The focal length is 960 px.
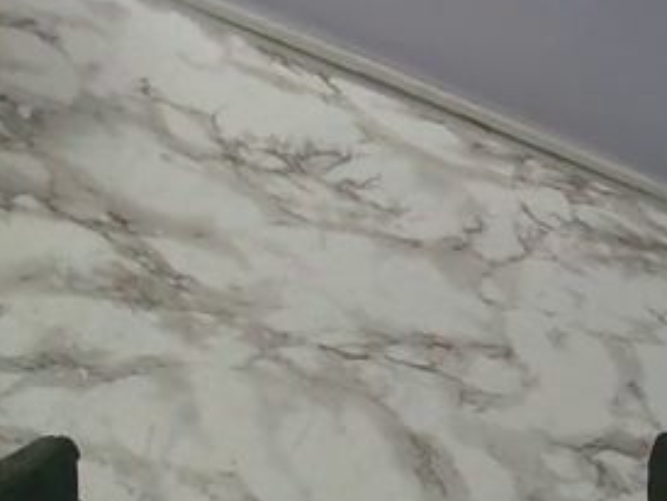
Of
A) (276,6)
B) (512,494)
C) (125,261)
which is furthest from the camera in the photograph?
(276,6)

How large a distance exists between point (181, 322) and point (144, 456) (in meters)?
0.09

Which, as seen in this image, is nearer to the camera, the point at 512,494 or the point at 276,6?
the point at 512,494

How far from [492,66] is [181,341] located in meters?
0.33

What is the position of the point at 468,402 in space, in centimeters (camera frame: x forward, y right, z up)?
(57.1, 8.2, -9.2)

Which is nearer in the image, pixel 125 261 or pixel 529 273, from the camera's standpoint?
pixel 125 261

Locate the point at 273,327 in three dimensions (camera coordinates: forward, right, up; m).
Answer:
(0.571, -0.035, -0.046)

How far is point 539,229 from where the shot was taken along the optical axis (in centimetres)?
67.9

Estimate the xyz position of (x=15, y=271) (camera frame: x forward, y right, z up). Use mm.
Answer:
(552, -177, -13)

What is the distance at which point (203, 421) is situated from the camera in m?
0.52

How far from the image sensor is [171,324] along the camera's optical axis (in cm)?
55.5

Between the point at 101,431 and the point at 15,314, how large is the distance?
0.09 metres

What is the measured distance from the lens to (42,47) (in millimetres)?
667

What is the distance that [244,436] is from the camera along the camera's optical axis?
20.52 inches

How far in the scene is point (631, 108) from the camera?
2.360 ft

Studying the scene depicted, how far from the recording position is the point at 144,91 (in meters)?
0.67

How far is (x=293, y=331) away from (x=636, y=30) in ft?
1.08

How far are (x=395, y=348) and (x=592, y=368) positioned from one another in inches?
5.30

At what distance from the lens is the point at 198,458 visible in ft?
1.66

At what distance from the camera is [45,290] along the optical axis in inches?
21.60

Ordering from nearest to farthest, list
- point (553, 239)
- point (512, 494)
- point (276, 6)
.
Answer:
point (512, 494) < point (553, 239) < point (276, 6)

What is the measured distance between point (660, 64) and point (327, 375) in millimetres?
342

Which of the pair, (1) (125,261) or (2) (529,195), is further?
(2) (529,195)
